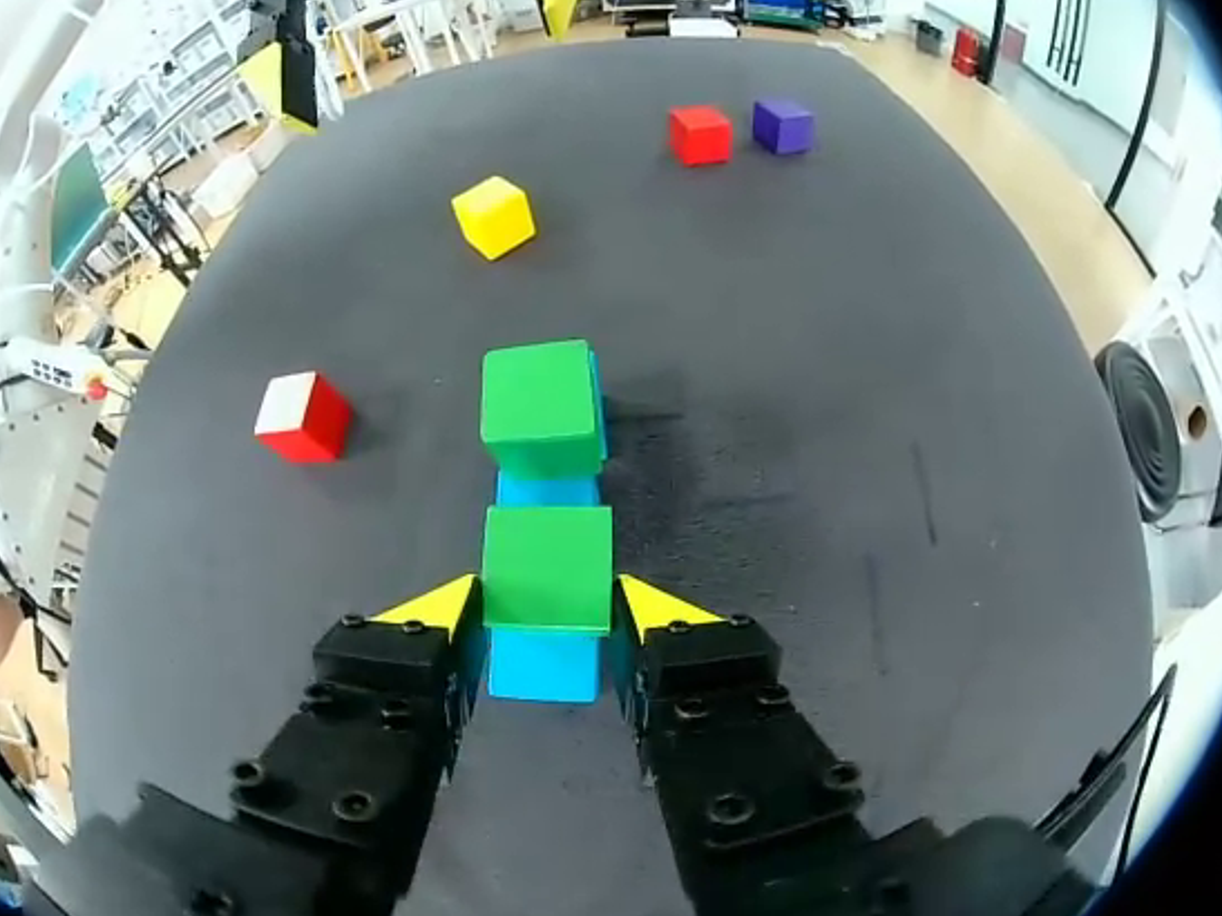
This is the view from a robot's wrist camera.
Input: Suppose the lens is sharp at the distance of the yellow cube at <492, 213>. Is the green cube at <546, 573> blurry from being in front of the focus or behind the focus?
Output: in front of the focus
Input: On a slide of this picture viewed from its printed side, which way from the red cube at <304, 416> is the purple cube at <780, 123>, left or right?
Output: right
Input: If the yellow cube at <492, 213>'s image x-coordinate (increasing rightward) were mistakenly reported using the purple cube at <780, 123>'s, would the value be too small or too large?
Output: too large
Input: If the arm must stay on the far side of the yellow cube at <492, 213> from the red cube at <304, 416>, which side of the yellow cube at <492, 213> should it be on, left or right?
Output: right
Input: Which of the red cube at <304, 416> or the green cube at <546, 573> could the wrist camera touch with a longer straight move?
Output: the red cube
